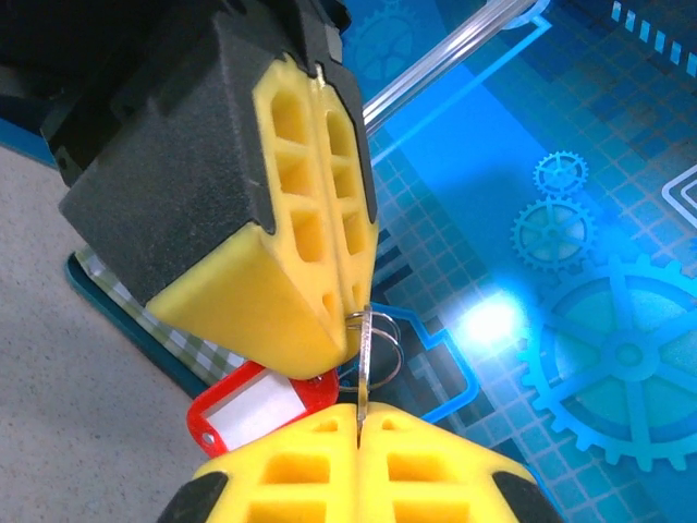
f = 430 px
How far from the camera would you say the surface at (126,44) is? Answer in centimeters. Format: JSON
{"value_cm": 8.2}

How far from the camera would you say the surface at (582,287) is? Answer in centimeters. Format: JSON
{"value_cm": 63.6}

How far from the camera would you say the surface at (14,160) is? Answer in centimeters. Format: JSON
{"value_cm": 55.3}

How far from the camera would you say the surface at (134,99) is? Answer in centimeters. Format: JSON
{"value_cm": 8.2}

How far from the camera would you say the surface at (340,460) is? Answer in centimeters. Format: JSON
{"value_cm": 6.6}

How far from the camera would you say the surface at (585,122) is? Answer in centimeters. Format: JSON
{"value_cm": 69.6}

